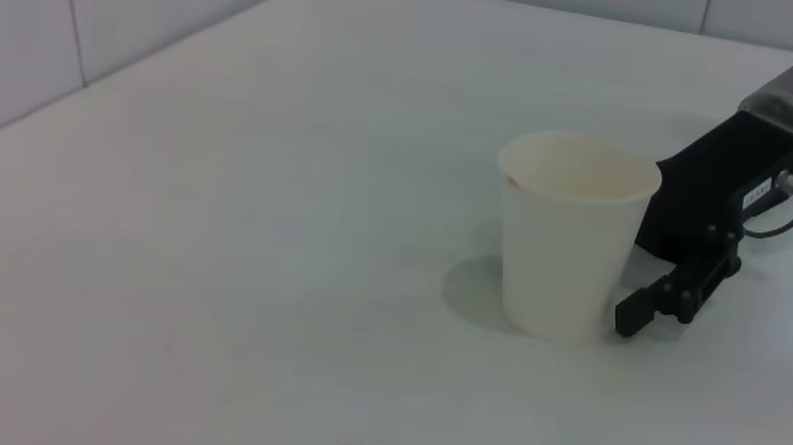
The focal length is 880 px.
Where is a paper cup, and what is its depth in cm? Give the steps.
Location: (566, 249)
Endpoints: (516, 325), (593, 138)
Size in the image = sqrt((593 - 516)^2 + (325 - 138)^2) = 202 px
Actual size ≈ 9.6 cm
Distance from the camera = focal length * actual size / size in the image = 880 * 9.6 / 202 = 41.8 cm
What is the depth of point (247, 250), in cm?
46.3
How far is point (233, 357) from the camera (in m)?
0.391
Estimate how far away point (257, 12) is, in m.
0.780
